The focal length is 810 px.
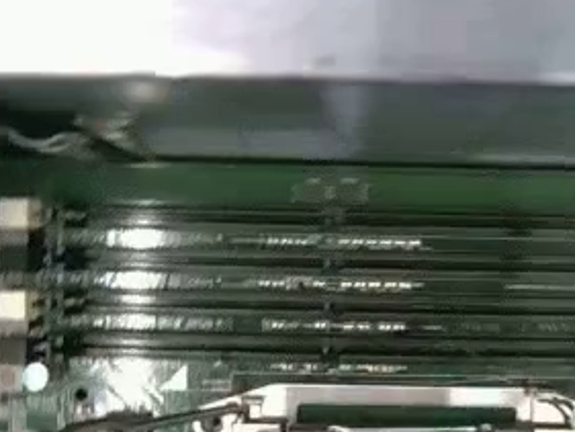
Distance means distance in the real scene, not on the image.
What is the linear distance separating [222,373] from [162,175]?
0.165 feet

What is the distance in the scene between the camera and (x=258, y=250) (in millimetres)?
198

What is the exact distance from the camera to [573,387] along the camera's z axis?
0.629 feet

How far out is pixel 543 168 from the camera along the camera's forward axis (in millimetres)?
192

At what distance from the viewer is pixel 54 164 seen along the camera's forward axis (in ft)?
0.668

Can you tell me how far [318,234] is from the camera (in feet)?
0.645

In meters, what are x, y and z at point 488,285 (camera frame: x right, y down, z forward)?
(0.049, 0.017, 0.193)

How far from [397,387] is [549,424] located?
0.038 meters

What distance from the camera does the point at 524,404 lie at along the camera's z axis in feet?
0.627

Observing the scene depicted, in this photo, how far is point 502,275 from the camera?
0.192 m

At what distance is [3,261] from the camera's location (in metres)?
0.187

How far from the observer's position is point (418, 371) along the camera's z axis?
0.194 metres

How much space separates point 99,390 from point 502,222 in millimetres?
106

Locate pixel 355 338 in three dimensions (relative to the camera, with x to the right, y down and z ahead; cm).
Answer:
(1.7, 3.0, 19.5)

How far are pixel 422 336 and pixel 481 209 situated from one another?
0.034 meters

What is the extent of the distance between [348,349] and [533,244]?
51mm

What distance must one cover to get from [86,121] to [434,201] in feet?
0.268

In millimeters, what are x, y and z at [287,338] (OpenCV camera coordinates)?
(0, 30, 197)
